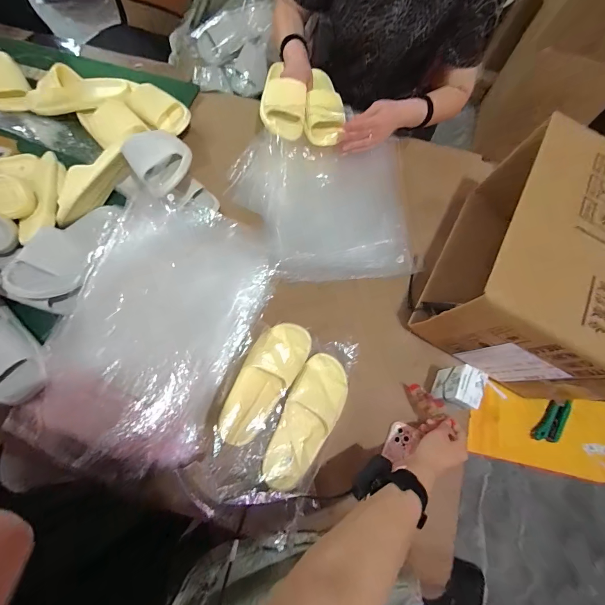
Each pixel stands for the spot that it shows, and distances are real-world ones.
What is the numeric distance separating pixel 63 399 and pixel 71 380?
0.033 metres

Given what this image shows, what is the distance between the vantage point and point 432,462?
1.526 ft

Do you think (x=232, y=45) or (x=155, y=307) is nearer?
(x=155, y=307)

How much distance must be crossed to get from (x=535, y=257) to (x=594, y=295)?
0.300 ft

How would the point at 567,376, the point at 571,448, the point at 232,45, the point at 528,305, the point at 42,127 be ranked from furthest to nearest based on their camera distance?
the point at 232,45, the point at 42,127, the point at 571,448, the point at 567,376, the point at 528,305

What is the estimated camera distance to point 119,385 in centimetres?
52.7

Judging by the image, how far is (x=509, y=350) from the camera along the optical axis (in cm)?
48.6

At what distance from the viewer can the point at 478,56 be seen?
686 mm

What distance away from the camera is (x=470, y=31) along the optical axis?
65.7 centimetres

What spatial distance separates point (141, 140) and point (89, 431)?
54.1cm

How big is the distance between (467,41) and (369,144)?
289 millimetres

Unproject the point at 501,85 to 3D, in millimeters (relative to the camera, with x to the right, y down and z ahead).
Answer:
(987, -1079, 1529)

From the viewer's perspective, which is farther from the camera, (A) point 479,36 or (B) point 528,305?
(A) point 479,36

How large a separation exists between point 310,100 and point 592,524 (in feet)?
5.279

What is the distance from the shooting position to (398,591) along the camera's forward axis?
1.453 ft

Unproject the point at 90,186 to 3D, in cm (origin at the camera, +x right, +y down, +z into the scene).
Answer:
(-42.1, -23.1, 61.1)

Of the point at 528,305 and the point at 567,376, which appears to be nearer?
the point at 528,305

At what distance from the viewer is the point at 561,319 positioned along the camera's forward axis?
407 mm

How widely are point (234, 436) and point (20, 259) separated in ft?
1.622

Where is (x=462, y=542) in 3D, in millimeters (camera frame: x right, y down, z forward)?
(506, 755, 971)

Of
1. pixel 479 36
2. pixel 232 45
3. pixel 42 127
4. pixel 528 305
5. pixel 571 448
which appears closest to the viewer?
pixel 528 305

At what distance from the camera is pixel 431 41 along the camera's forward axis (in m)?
0.684

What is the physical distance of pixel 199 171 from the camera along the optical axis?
2.727 feet
